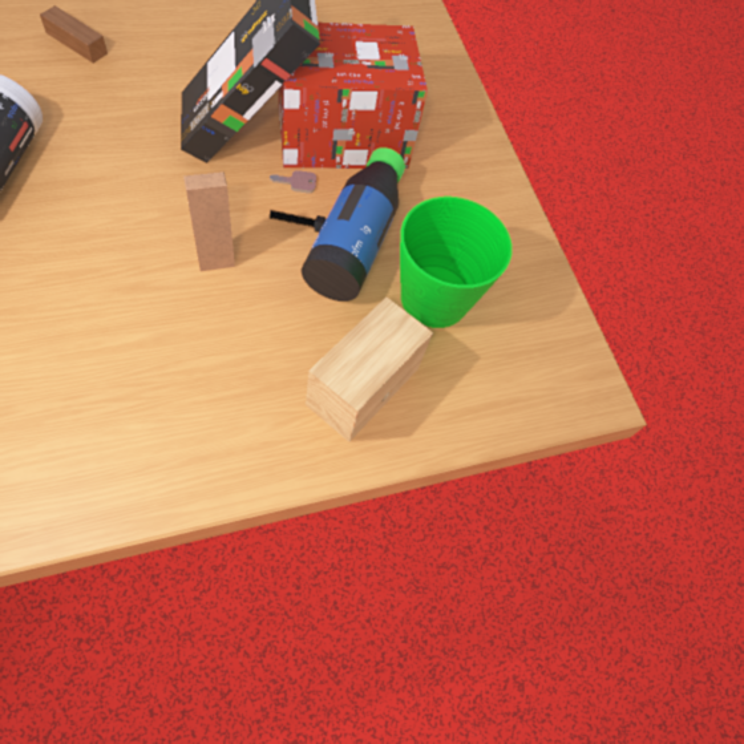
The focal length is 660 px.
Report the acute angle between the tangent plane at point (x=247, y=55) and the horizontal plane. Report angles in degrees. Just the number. 53
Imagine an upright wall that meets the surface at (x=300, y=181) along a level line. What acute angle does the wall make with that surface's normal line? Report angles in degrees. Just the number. 0
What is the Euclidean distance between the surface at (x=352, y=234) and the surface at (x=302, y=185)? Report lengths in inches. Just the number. 3.9
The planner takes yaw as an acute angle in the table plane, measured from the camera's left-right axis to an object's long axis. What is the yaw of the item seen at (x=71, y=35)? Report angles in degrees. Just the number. 35
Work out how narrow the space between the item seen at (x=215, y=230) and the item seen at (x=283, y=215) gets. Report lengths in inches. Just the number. 1.7
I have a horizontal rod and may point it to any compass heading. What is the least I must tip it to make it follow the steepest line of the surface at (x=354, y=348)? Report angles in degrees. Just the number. 0
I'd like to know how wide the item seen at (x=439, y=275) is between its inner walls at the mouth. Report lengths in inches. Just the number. 2.9
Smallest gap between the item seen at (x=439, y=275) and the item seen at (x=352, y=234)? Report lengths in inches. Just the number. 0.8
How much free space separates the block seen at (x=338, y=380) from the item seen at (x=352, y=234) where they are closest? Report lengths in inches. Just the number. 1.1
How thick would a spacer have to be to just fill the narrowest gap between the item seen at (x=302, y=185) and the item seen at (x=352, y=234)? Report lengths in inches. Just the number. 1.2
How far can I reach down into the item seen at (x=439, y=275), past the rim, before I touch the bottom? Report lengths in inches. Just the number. 2.6
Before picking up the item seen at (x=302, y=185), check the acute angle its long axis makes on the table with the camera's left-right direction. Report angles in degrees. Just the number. 3
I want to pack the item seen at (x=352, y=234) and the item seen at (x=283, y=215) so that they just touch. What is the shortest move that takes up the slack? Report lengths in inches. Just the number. 0.2
